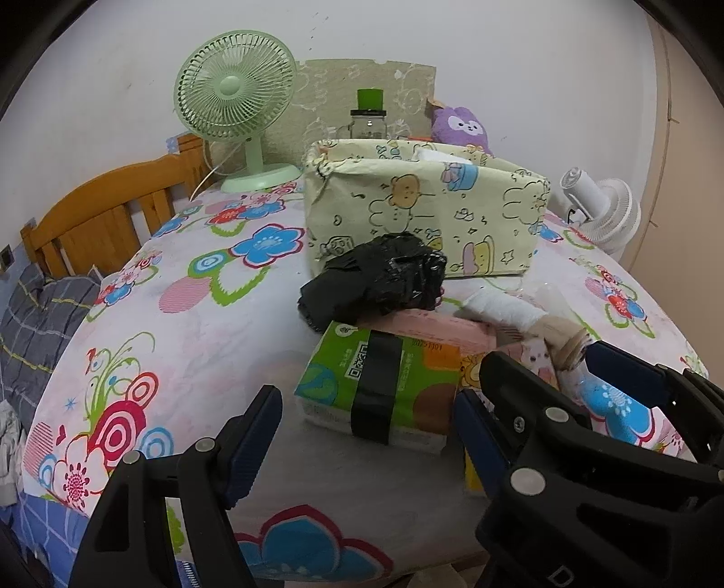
Prompt: Estimate depth: the point at (188, 432). Report lengths in inches. Tell me briefly.
Response: About 4.8 inches.

Prompt: From the camera's point of view, is the point at (203, 108) more than 5 inches away?
Response: Yes.

Prompt: is the point at (293, 502) further away than 2 inches from cam
Response: Yes.

Prompt: how far away is the point at (338, 334) from the camera in this shot
Report lengths in inches. Tell me briefly.
Response: Estimated at 5.7 inches.

Prompt: how far away is the point at (248, 196) from the point at (293, 502)
Report lengths in inches. Answer in a sentence.
Response: That's roughly 18.5 inches.

Prompt: Estimate, in the real 3D scene, the distance from the point at (188, 432) to the point at (338, 334). Report lengths in inches. Answer in a sentence.
Response: I'd say 4.0 inches.

Prompt: Does the point at (168, 251) fall at a range of less than 7 inches from the camera?
Response: No.

